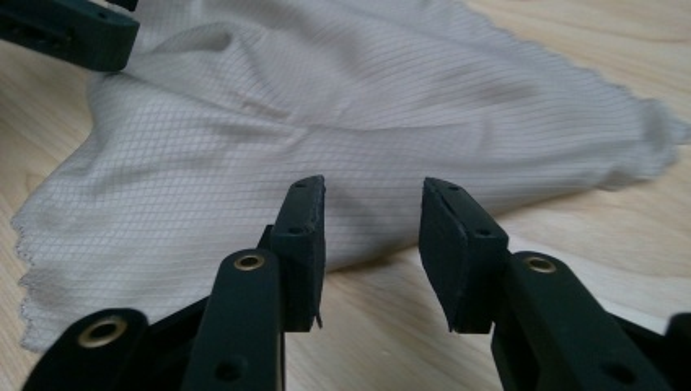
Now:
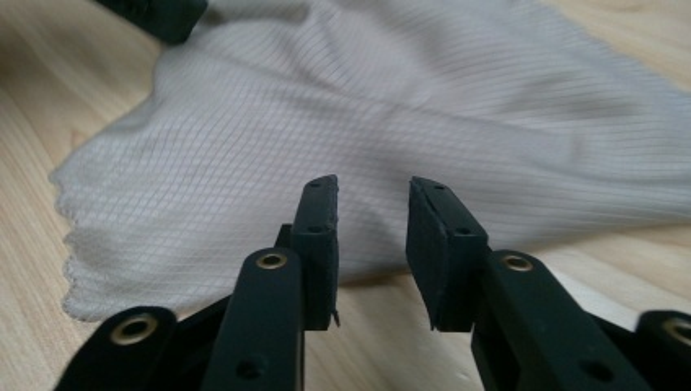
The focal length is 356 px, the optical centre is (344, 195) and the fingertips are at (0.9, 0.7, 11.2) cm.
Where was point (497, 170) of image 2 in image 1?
[419, 164]
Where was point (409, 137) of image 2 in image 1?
[340, 143]
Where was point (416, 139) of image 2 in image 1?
[346, 143]
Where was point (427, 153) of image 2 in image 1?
[358, 157]
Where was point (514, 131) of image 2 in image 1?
[429, 127]
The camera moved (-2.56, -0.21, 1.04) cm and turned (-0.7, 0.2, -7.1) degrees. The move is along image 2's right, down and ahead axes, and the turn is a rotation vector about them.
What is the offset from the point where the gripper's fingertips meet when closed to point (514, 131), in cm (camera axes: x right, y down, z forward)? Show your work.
In image 1: (429, 127)
Lens distortion: small
Corrected for the turn = (429, 127) rotated by (0.7, -0.2, 7.1) degrees = (436, 134)
Parallax in x = 436 - 514 = -78 px
Pixels from centre = 436 - 344 = 92 px
Depth = (focal length · move right - pixels from centre · move ahead) / parallax = (356 · (-2.56) - 92 · 1.04) / (-78) = (-911.36 - 95.68) / (-78) = -1007.04 / (-78) = 12.9 cm
Right of the camera = (x - centre x) · depth / focal length = (514 - 344) · 12.9 / 356 = 6.2 cm
Down from the camera = (y - centre y) · depth / focal length = (131 - 195) · 12.9 / 356 = -2.3 cm
From the fingertips = (right, down, depth) - fingertips = (6.2, -2.3, 12.9) - (0.9, 0.7, 11.2) = (5.3, -3.0, 1.7) cm
Between the fingers? no
